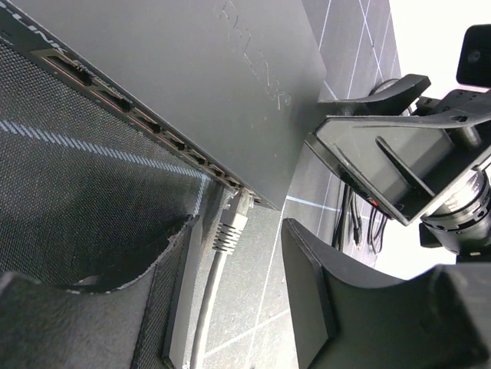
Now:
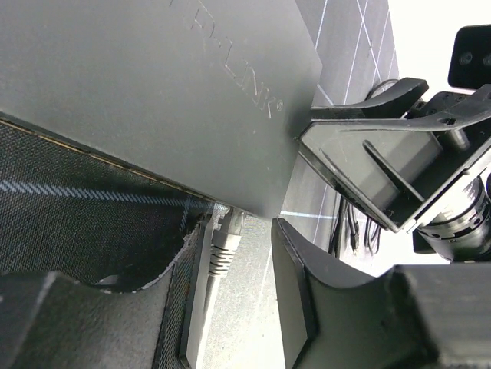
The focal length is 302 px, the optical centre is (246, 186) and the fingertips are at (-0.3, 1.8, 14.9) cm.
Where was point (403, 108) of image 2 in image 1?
[406, 103]
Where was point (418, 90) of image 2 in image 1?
[420, 86]
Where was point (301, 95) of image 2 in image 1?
[307, 92]
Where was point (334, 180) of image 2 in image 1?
[346, 174]
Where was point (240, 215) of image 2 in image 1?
[248, 198]
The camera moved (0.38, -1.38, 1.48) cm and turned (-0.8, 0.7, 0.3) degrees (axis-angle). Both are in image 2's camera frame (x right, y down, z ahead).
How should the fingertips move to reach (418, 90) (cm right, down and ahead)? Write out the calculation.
In image 1: (420, 86)
Lens distortion: small
Corrected for the turn = (420, 86) rotated by (0.8, -0.7, -0.3) degrees = (415, 81)
Disparity in y = 81 - 90 = -9 px, too small to triangulate
Depth by eye ~ 21.1 cm
Right of the camera ~ 12.2 cm
Down from the camera ~ -6.8 cm
From the fingertips = (right, down, depth) - fingertips = (12.2, -6.8, 21.1) - (-0.3, 1.8, 14.9) = (12.5, -8.6, 6.2) cm
Would closing now pinch that exact spot? no
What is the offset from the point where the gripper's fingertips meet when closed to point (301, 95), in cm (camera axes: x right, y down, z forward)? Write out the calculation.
In image 1: (307, 92)
Lens distortion: small
Corrected for the turn = (307, 92) rotated by (0.8, -0.7, -0.3) degrees = (303, 87)
Disparity in y = 87 - 95 = -8 px, too small to triangulate
Depth by eye ~ 16.3 cm
Right of the camera = (x - centre x) * depth / focal length = (301 - 246) * 16.3 / 302 = 3.0 cm
Down from the camera = (y - centre y) * depth / focal length = (95 - 186) * 16.3 / 302 = -4.9 cm
From the fingertips = (right, down, depth) - fingertips = (3.0, -4.9, 16.3) - (-0.3, 1.8, 14.9) = (3.3, -6.7, 1.4) cm
Would closing now pinch that exact spot? no
